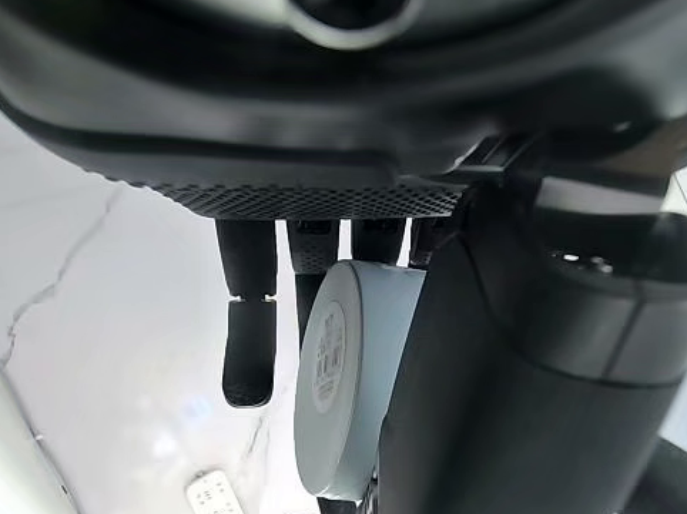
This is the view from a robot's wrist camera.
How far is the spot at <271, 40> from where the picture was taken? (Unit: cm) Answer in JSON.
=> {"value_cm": 5}
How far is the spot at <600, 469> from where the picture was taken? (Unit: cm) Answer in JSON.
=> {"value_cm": 6}
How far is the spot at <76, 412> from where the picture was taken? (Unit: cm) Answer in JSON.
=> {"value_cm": 64}
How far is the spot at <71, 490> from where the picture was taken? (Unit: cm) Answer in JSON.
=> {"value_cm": 61}
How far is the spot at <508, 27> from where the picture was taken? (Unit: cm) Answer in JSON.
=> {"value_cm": 5}
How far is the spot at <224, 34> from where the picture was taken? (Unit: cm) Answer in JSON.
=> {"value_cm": 5}
